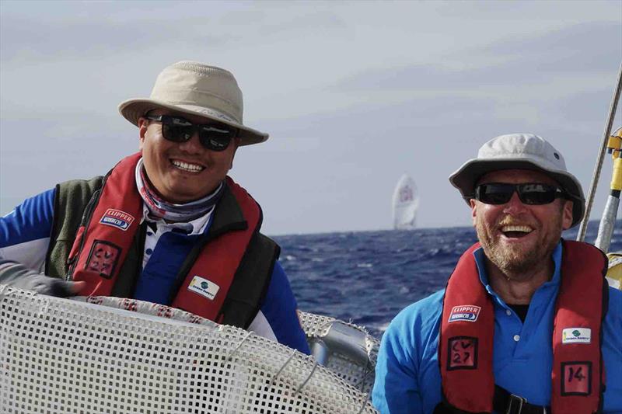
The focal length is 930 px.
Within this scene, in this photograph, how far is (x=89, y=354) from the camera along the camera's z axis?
9.64 ft

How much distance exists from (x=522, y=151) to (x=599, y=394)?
3.18ft

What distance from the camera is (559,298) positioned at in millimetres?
3691

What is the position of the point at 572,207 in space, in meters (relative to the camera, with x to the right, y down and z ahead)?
(1.06, 0.00, 3.77)

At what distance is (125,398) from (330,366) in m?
1.67

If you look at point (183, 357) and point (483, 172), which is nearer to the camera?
point (183, 357)

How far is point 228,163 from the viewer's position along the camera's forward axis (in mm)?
3781

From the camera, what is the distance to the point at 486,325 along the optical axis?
363cm

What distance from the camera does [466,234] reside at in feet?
163

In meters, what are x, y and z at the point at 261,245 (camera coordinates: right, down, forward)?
(-0.21, 0.16, 3.93)

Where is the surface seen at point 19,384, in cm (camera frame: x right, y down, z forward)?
(-94, 57, 298)

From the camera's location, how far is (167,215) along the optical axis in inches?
148

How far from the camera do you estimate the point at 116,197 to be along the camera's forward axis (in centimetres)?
385

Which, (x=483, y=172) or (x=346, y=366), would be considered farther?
(x=346, y=366)

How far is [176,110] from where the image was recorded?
3.67 metres

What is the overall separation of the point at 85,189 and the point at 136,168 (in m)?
0.23

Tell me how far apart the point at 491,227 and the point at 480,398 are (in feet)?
2.15

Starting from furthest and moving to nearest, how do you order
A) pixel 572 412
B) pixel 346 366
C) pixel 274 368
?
pixel 346 366 > pixel 572 412 > pixel 274 368

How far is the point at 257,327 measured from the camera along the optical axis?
3.80 metres

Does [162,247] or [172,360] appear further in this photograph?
[162,247]

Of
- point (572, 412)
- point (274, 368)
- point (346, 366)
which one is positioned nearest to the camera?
point (274, 368)

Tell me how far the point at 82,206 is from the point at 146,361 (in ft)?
3.77

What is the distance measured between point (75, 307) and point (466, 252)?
1.73 meters
